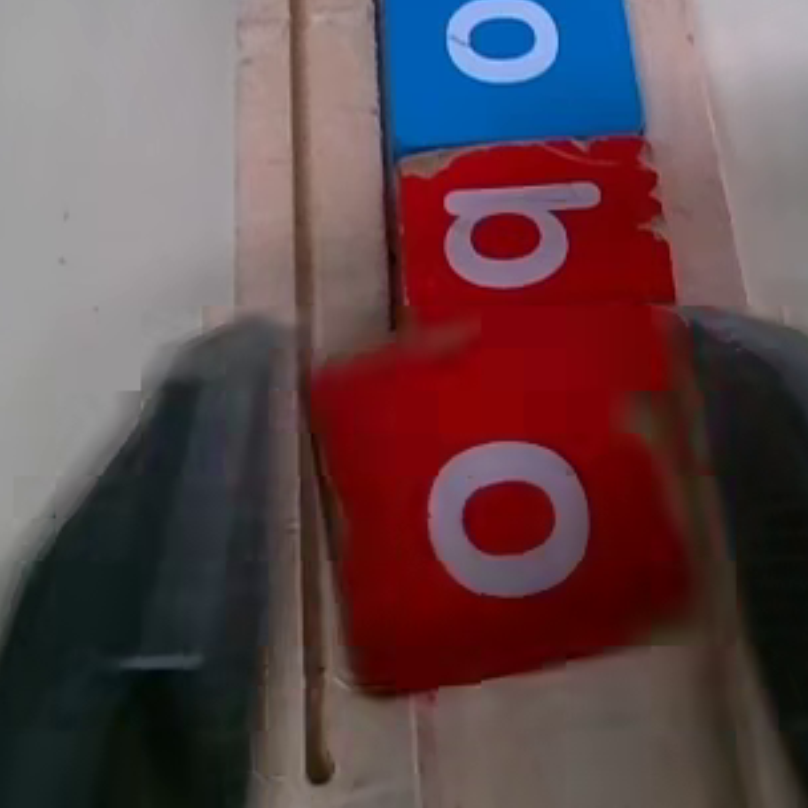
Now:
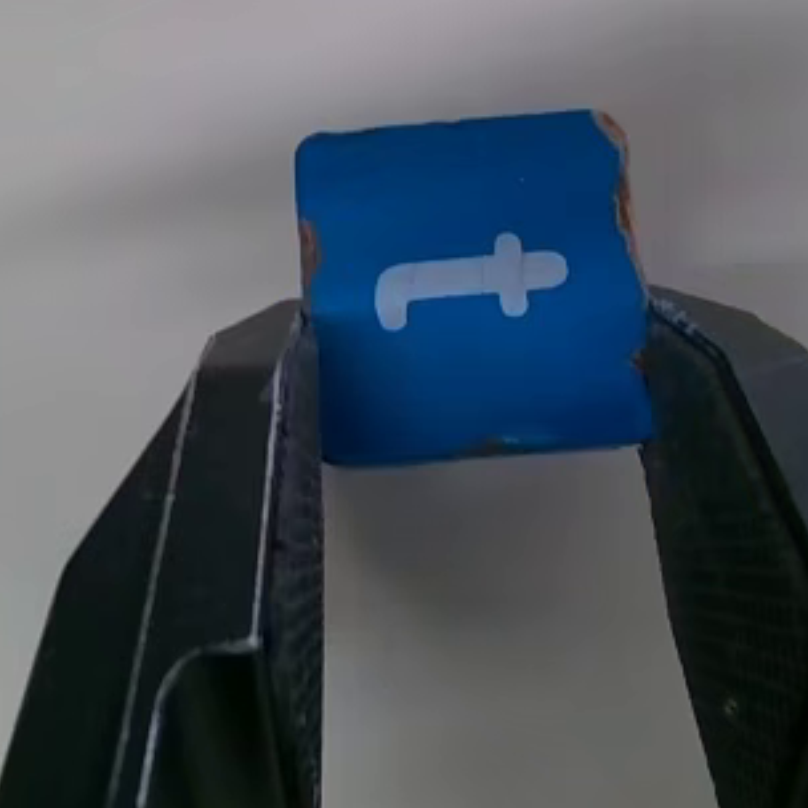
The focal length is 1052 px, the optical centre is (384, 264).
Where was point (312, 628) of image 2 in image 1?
on the gripper
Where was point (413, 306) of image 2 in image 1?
moved
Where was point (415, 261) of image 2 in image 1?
moved
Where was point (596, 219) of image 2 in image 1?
moved
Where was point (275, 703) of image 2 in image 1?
on the gripper
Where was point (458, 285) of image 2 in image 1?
moved
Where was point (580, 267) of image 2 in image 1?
moved
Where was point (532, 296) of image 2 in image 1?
moved
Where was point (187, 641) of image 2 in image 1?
on the gripper
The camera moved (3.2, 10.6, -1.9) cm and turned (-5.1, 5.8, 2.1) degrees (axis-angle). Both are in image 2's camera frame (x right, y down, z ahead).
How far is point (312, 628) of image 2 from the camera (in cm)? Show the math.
In image 1: it moves with the camera, so can't triangulate
Depth ≈ 7.3 cm
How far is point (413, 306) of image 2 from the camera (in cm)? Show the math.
In image 1: it moved, so can't triangulate
Depth ≈ 9.2 cm
